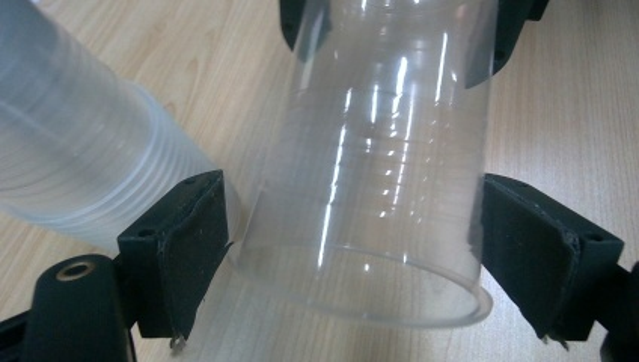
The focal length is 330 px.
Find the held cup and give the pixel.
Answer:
(82, 142)

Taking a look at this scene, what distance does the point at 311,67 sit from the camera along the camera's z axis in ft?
0.323

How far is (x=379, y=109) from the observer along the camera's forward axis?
0.075 m

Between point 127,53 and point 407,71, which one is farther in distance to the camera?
point 127,53

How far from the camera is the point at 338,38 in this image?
96mm

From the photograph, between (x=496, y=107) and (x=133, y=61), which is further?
(x=133, y=61)

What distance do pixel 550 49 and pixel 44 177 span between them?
0.299 metres

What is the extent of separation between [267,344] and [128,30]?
328 mm

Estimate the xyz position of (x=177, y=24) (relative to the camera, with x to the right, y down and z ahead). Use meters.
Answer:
(-0.139, -0.153, 0.318)

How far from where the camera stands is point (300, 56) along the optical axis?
104 mm

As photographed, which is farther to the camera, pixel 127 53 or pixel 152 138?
pixel 127 53

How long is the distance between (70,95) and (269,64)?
0.185 m

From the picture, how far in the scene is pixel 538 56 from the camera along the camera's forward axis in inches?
9.06

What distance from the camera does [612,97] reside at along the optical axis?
0.680 feet

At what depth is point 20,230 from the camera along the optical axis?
0.238 m

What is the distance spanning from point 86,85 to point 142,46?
0.243m

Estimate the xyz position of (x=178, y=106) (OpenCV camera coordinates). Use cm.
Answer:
(-11.5, -6.2, 26.7)

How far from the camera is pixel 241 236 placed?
206 mm
